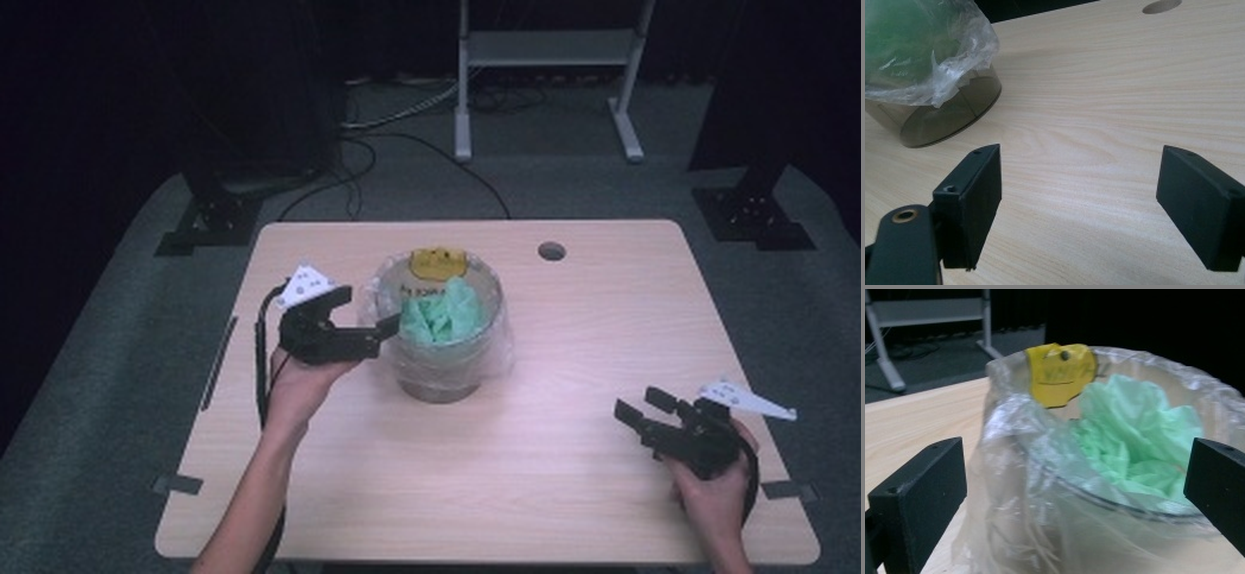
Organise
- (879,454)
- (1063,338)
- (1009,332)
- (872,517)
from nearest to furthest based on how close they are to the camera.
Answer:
(872,517)
(879,454)
(1063,338)
(1009,332)

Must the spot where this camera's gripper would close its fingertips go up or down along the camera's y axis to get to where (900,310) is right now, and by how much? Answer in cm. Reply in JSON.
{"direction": "up", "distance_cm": 79.8}

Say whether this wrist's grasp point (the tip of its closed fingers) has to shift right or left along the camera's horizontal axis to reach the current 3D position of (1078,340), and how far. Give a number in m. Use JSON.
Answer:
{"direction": "right", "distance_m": 0.141}

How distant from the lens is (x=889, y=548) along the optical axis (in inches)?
2.41

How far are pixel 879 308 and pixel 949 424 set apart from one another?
5.645 feet

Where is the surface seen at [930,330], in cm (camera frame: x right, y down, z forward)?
(-104.6, -85.7, 215.3)

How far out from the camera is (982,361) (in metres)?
1.988

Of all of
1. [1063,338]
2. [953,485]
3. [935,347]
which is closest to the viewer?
[953,485]

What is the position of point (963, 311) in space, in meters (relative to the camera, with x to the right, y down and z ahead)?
(-0.680, -0.882, 1.890)

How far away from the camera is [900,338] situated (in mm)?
2022

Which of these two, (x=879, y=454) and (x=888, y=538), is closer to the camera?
(x=888, y=538)

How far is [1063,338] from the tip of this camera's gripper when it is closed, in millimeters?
1580

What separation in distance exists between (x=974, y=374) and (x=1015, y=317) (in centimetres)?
94.4

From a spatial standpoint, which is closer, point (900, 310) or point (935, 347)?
point (900, 310)

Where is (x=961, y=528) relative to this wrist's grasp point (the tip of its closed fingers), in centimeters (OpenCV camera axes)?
(-10.0, 8.7, 13.7)

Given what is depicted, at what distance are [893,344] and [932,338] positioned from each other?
1.020 feet

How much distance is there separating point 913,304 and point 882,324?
0.790 ft

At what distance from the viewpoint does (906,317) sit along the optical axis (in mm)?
1684

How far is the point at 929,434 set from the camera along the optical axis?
342mm

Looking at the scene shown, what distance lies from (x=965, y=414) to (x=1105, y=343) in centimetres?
140.5

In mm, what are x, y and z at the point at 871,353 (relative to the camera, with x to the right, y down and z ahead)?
(-1291, -548, 1789)

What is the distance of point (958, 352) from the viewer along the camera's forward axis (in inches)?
80.67

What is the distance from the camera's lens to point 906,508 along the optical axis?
0.060 meters

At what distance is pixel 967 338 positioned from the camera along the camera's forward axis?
2286 mm

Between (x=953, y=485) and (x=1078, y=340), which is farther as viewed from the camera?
(x=1078, y=340)

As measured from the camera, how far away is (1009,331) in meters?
2.557
